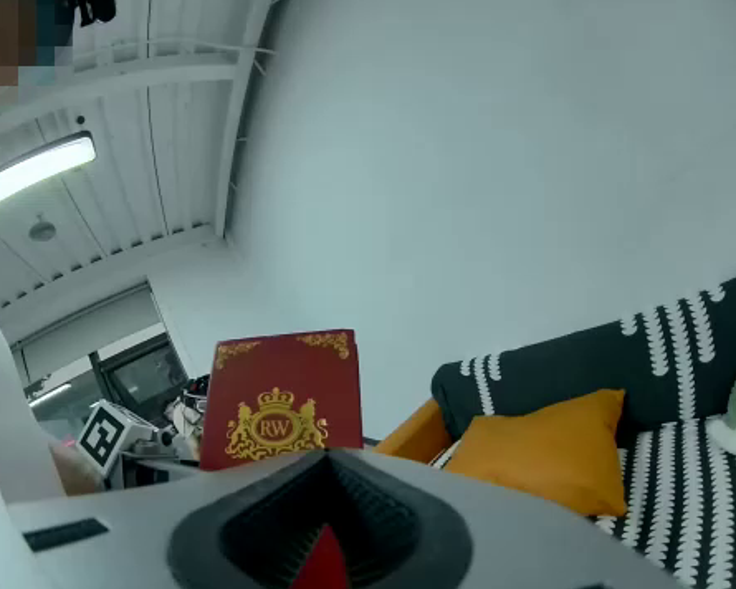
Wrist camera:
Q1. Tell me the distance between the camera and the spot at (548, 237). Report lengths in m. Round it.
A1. Around 0.67 metres.

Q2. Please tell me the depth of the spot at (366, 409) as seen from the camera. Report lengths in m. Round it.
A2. Close to 1.61 metres.

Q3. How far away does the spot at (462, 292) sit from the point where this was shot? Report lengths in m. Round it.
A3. Around 0.92 metres.

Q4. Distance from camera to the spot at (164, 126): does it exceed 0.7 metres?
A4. Yes

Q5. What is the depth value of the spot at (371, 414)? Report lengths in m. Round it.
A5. Its depth is about 1.59 metres.

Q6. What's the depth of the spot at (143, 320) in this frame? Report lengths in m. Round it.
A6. Roughly 1.93 metres from the viewpoint.

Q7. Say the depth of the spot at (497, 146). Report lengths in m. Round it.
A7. Close to 0.68 metres.

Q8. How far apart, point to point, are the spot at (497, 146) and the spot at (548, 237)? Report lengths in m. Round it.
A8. Roughly 0.31 metres.

